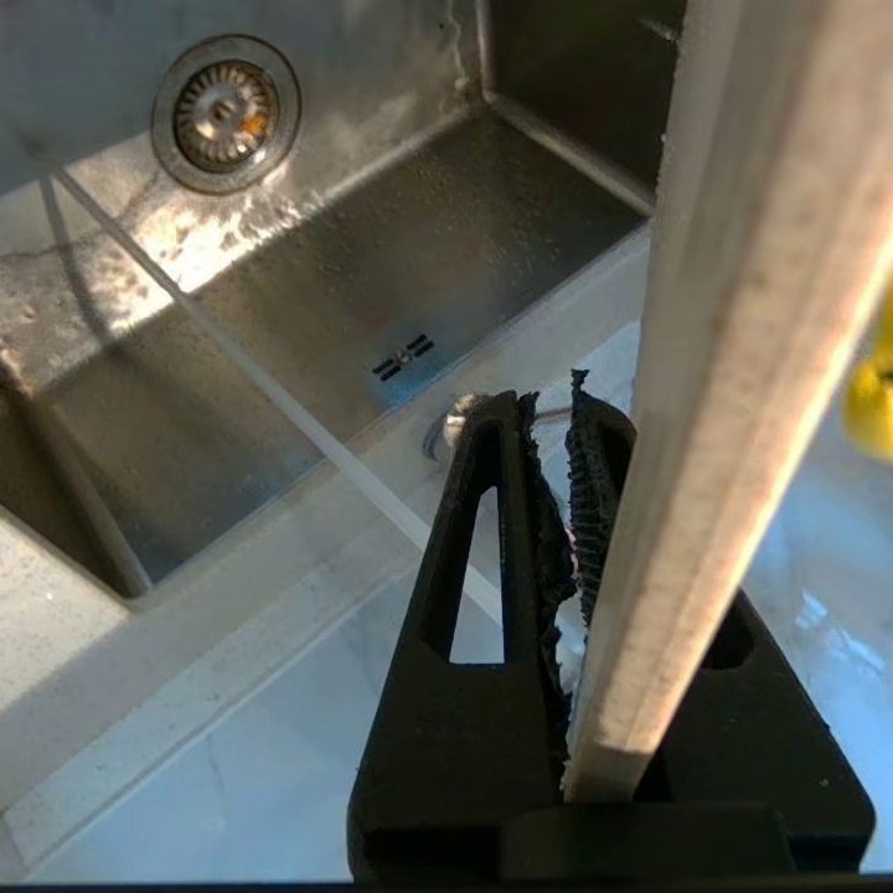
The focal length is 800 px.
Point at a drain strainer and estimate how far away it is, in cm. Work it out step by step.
Location: (228, 103)
Edges: (155, 105), (297, 123)
Span in the image = √((297 - 155)² + (123 - 105)²) = 143 px
Physical span ≈ 10.7 cm
Distance from the camera = focal length × physical span / span in the image = 800 × 10.7 / 143 = 59.9 cm
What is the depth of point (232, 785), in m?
0.55
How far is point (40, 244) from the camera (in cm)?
53.4
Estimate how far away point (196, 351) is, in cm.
60.9
